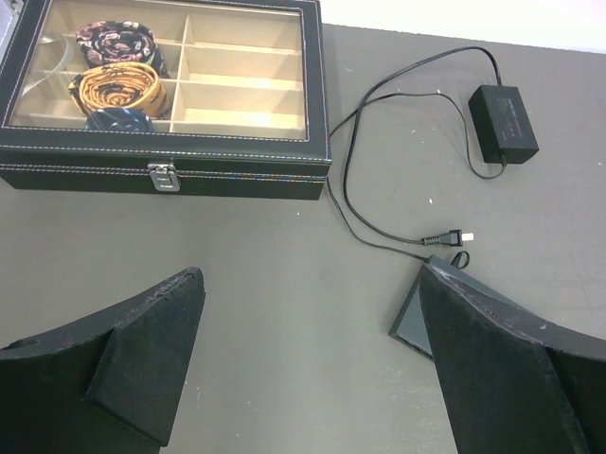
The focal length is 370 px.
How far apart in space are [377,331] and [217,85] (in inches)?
13.05

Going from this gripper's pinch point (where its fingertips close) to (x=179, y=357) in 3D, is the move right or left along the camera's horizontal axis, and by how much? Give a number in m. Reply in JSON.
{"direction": "left", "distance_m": 0.044}

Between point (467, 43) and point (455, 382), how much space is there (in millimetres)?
628

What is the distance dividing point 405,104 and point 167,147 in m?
0.334

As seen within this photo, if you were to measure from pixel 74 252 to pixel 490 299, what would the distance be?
0.405m

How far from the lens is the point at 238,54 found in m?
0.461

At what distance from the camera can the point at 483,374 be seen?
92mm

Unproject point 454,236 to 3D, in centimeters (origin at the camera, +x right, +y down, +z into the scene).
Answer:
(17.2, 1.1, 43.1)

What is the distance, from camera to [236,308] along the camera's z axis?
1.246 feet

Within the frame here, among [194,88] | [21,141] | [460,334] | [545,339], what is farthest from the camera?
[194,88]

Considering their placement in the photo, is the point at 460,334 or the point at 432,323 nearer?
the point at 460,334

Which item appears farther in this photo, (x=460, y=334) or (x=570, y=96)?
(x=570, y=96)

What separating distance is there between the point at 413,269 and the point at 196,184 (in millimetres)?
260

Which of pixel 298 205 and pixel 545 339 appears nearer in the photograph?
pixel 545 339

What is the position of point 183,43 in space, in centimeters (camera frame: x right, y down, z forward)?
(-15.2, -22.4, 44.6)

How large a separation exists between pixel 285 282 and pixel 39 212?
0.903 feet

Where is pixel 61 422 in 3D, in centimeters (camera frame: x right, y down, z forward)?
(-4.6, 3.6, 6.7)

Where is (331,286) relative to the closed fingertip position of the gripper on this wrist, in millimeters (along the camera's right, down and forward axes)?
(25, 44, 253)

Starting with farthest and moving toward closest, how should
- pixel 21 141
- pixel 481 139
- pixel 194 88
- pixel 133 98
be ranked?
1. pixel 481 139
2. pixel 194 88
3. pixel 133 98
4. pixel 21 141

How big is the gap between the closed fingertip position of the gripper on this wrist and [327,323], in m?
0.251

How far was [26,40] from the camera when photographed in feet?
1.281

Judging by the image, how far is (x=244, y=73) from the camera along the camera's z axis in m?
0.482

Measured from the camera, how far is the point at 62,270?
1.223 ft

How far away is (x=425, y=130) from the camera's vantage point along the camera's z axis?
506mm

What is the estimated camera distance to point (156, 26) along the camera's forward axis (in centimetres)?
45.6

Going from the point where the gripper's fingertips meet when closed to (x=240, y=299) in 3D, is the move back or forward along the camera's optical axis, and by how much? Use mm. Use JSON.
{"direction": "forward", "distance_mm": 235}

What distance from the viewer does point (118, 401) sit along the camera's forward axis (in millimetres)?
86
